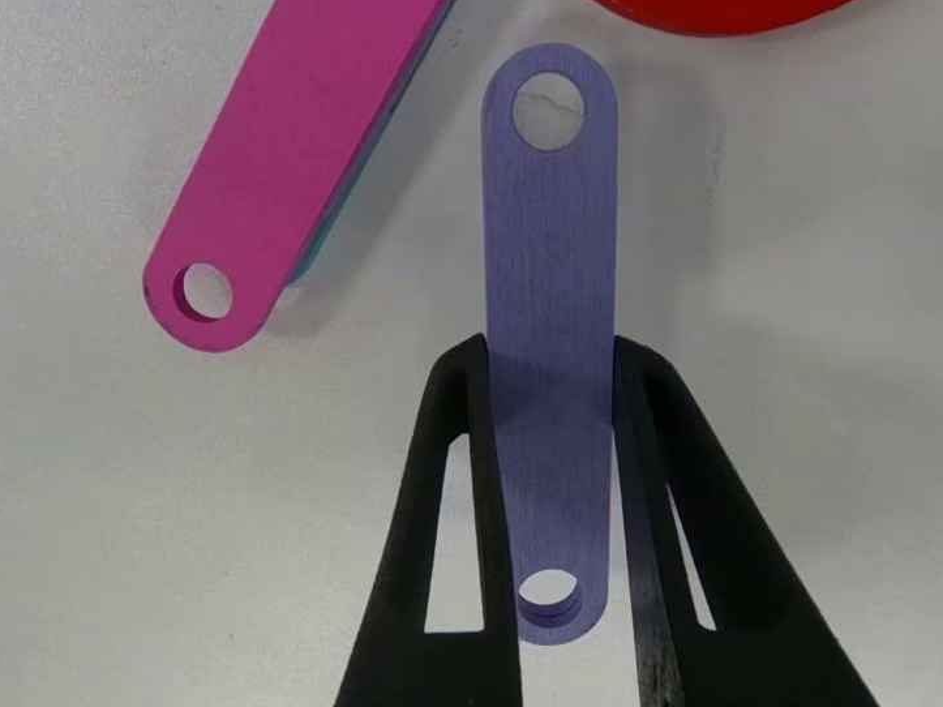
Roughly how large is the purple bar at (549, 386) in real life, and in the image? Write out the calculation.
True size ≈ 9.1 cm
Edge pixels: (549, 43), (549, 645)
Size in pixels = 645 - 43 = 602 px
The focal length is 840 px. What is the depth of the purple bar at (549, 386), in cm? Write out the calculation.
Distance from the camera = focal length × true size / size in pixels = 840 × 9.1 / 602 = 12.7 cm
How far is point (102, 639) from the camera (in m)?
0.17
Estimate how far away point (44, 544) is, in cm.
16.5
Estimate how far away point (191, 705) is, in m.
0.17
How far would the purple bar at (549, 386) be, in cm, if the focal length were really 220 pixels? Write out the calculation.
Distance from the camera = focal length × true size / size in pixels = 220 × 9.1 / 602 = 3.3 cm
